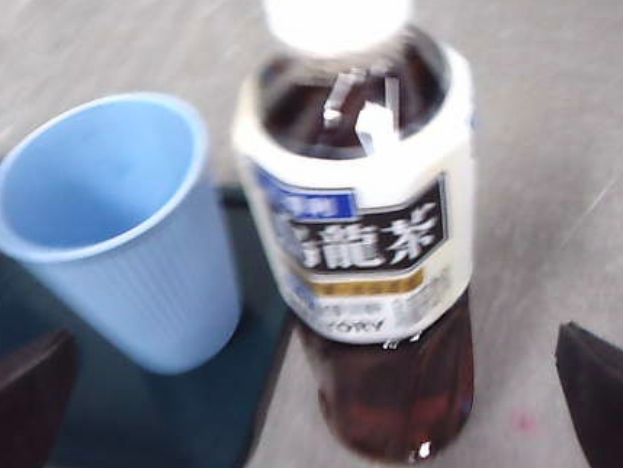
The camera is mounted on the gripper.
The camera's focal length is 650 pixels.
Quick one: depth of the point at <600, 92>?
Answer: 37.7cm
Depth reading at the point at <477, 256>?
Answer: 32.2cm
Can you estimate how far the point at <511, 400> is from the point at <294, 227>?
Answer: 15.5cm
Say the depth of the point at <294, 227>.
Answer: 17.0cm
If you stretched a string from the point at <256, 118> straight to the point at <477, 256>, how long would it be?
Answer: 19.0cm
